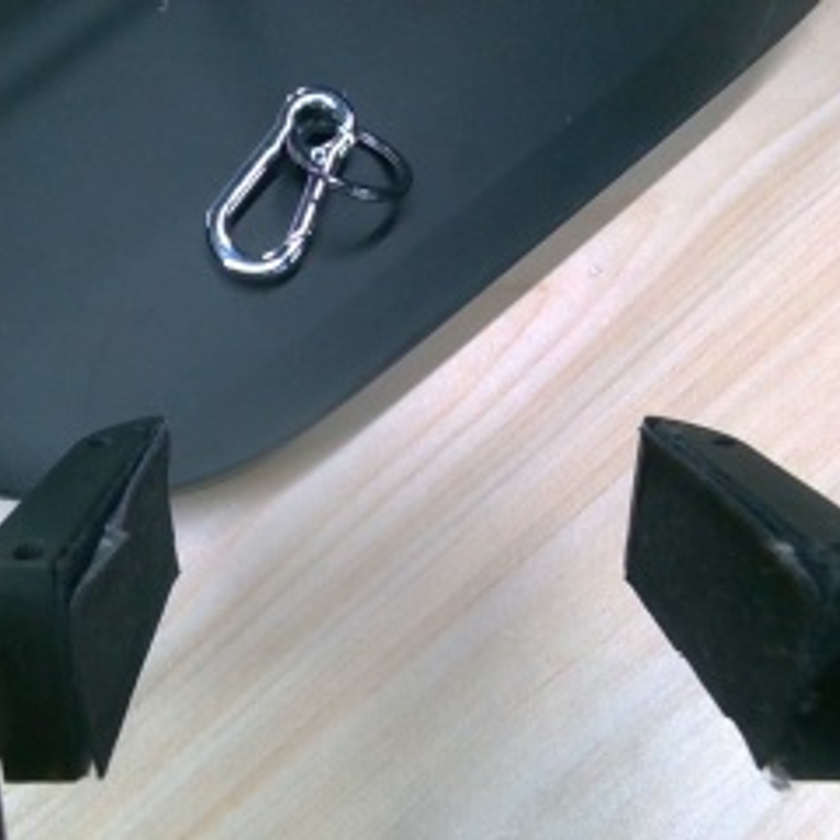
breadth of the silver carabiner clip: 1.9 centimetres.
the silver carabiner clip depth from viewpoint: 18.5 centimetres.
